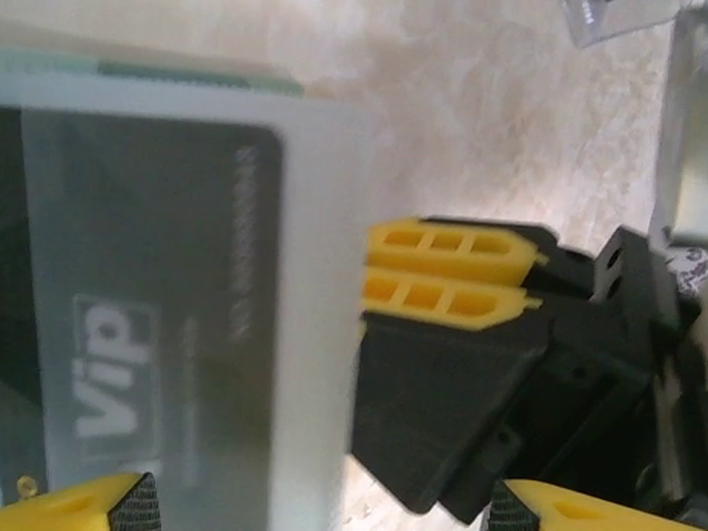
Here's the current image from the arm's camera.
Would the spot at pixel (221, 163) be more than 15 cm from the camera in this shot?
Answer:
No
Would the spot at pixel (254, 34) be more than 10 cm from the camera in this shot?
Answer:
Yes
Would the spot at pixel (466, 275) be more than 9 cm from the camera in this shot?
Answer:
Yes
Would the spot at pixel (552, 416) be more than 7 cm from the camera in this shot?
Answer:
Yes
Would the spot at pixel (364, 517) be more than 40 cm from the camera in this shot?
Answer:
No
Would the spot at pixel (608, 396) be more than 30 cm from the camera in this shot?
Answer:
No
